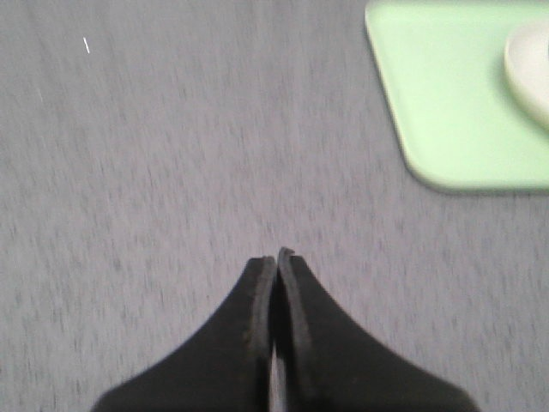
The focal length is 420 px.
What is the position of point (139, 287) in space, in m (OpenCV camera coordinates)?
(-0.086, 0.063, 0.267)

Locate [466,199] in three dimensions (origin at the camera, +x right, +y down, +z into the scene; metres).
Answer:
(0.144, 0.010, 0.320)

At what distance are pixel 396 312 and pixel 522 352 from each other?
2.86 inches

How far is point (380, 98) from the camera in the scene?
0.400 m

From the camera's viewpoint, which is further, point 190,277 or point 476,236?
point 476,236

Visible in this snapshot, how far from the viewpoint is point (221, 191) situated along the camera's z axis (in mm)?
320

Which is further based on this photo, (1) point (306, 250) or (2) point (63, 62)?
(2) point (63, 62)

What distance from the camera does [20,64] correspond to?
0.424 meters

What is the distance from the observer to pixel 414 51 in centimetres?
45.0

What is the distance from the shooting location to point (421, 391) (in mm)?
57

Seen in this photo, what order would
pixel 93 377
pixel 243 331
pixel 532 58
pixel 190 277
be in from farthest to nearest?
1. pixel 532 58
2. pixel 190 277
3. pixel 93 377
4. pixel 243 331

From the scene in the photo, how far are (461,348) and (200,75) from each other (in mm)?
323

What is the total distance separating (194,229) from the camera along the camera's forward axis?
29.7 centimetres

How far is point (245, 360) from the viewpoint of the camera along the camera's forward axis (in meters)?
0.065

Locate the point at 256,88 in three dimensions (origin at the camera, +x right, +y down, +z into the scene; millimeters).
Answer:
(-18, -95, 406)

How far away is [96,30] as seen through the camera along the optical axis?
1.530ft

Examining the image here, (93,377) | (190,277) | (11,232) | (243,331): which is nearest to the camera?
(243,331)

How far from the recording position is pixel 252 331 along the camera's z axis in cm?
7.5

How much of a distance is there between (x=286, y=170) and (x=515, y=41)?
278 mm

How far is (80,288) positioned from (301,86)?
0.863 feet

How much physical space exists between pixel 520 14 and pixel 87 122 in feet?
1.595

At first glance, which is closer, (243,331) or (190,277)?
(243,331)

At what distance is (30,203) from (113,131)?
0.089m
